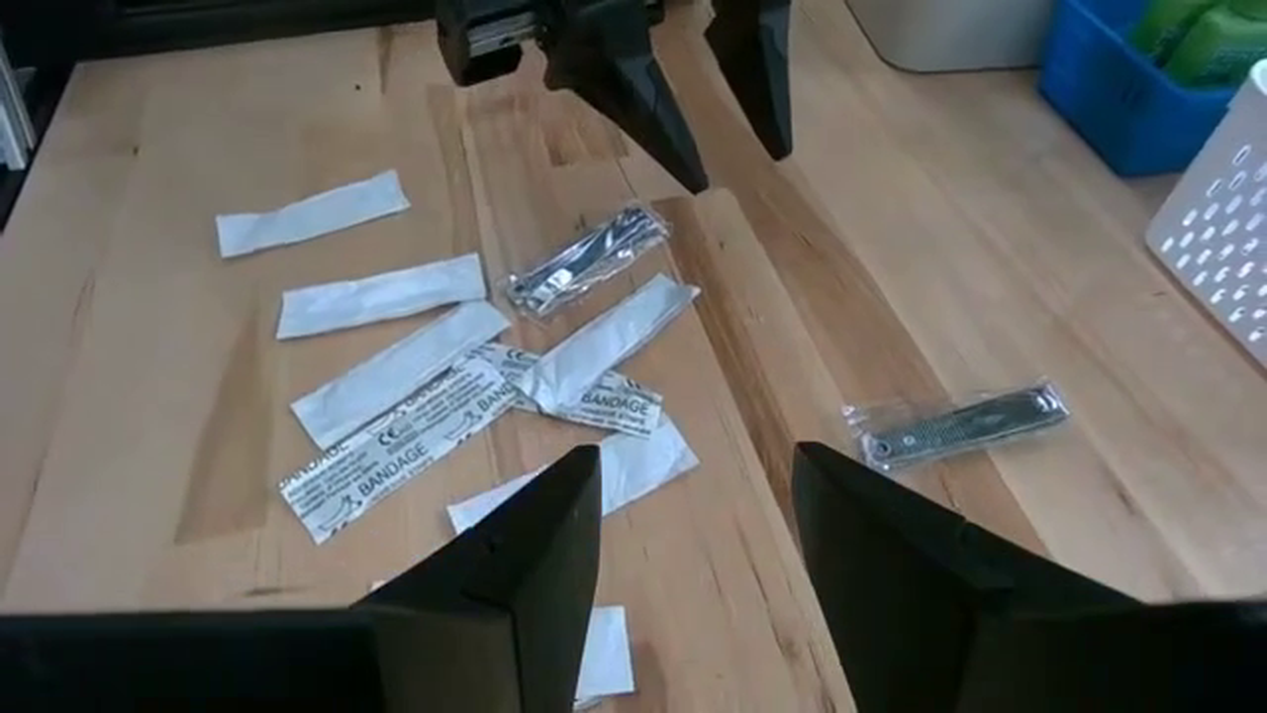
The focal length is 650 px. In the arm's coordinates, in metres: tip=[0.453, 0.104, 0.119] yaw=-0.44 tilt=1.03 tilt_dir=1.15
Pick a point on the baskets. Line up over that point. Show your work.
Baskets: at (1143, 96)
Where the gripper would land: (694, 653)
Error right in the picture ≈ 0.237 m
Error up in the picture ≈ 0.248 m
Picture right, in the arm's axes = (cos(yaw), sin(yaw)) = (cos(-0.44), sin(-0.44)) = (0.905, -0.426)
Picture up, in the arm's axes = (-sin(yaw), cos(yaw)) = (0.426, 0.905)
Move = error right * picture right + error up * picture up = 0.237 * (0.905, -0.426) + 0.248 * (0.426, 0.905) = (0.320, 0.123) m
New position = tip + move = (0.453, 0.104) + (0.320, 0.123) = (0.773, 0.227) m
Length of the move = sqrt(0.320^2 + 0.123^2) = 0.343 m
Lined up before the move (within 0.02 m)? 0.343 >= 0.02, so no
